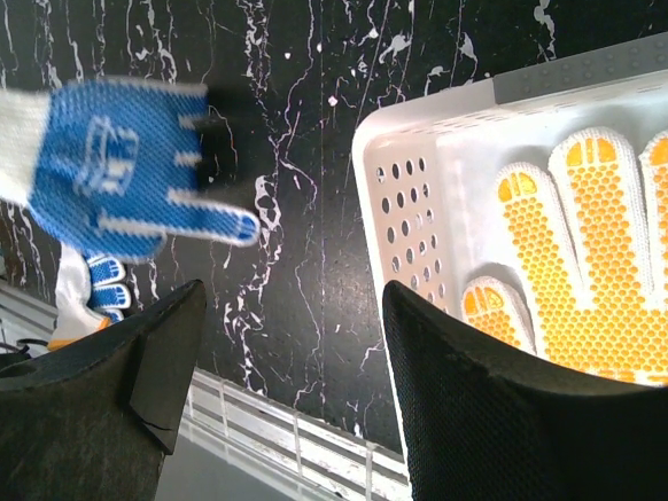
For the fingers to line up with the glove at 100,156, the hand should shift 12.7 cm left.
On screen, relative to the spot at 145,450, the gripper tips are higher.
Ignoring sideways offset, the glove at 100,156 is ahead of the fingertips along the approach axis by 14.1 cm.
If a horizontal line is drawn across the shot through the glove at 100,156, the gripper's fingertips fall below it.
